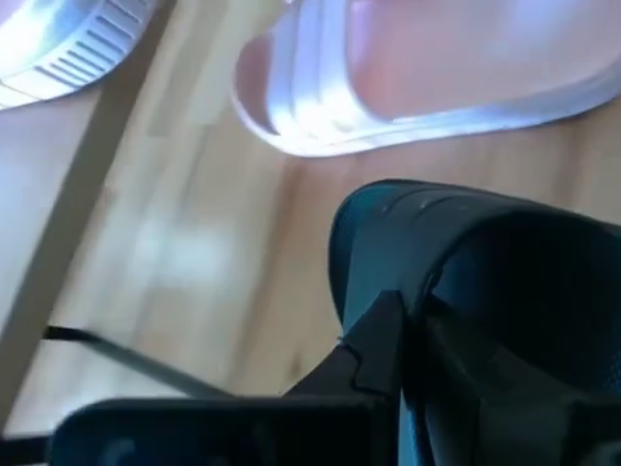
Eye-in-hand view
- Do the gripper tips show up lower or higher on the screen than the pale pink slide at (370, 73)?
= lower
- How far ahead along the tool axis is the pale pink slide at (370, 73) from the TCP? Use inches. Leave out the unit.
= 6.2
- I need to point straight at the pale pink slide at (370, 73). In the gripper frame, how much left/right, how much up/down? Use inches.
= left 0.3, up 2.4
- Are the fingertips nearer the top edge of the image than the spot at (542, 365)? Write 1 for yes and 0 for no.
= 1
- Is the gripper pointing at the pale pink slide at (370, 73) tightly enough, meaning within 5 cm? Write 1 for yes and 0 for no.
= 0
